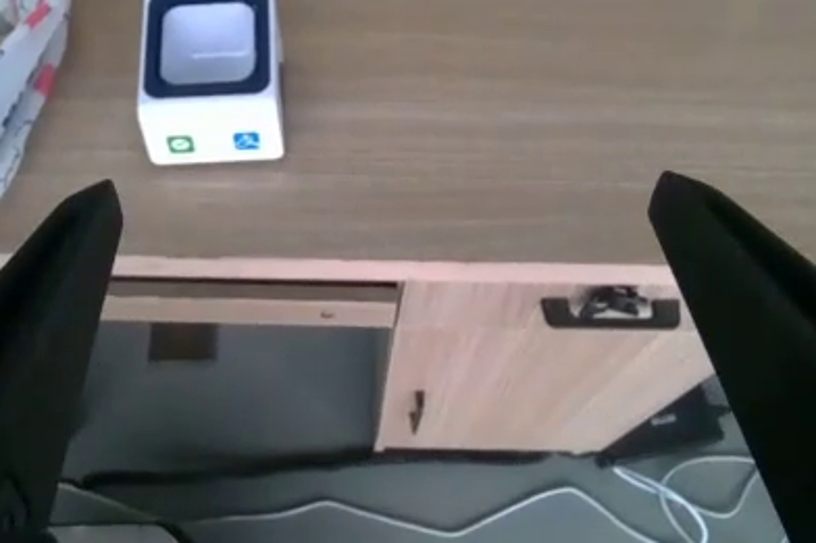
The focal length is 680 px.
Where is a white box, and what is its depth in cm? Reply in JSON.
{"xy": [209, 82], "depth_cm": 45.1}
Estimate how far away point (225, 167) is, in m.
0.484
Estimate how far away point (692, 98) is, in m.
0.518
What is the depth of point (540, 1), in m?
0.572
